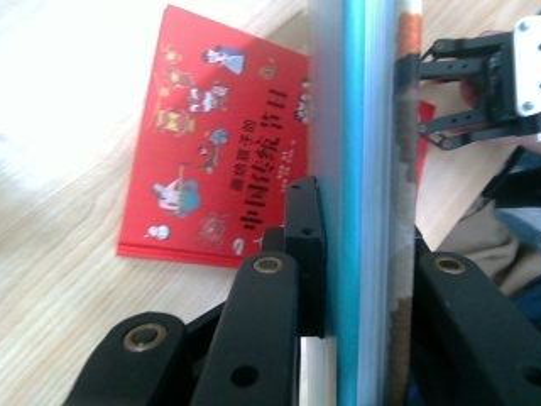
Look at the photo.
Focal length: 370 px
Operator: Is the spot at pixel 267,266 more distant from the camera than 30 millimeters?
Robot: Yep.
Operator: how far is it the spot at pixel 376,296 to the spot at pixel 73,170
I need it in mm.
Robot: 249
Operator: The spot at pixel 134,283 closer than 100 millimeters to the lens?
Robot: Nope.
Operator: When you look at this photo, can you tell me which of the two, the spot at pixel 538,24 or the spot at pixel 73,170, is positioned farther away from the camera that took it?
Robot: spot at pixel 73,170
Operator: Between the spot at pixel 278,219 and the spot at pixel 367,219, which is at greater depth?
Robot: spot at pixel 278,219
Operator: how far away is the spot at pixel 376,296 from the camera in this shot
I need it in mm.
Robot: 62
